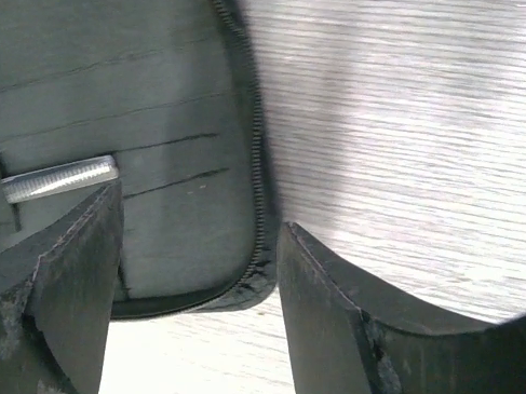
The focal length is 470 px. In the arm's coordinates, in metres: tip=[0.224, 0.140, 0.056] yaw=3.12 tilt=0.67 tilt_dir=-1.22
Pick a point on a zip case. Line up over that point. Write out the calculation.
Zip case: pixel (5, 56)
Spot straight below the gripper: (226, 191)
Error right in the image ~ -0.094 m
Error up in the image ~ 0.053 m
Image right, in the arm's axes = (cos(yaw), sin(yaw)) = (cos(3.12), sin(3.12)) = (-1.000, 0.022)
Image up, in the arm's axes = (-sin(yaw), cos(yaw)) = (-0.022, -1.000)
Move = error right * image right + error up * image up = -0.094 * (-1.000, 0.022) + 0.053 * (-0.022, -1.000) = (0.093, -0.055) m
Goal = tip + move = (0.224, 0.140) + (0.093, -0.055) = (0.317, 0.085) m
Length of the move = sqrt(0.093**2 + (-0.055)**2) = 0.108 m
Lined up before the move (within 0.02 m)? 0.108 >= 0.02, so no
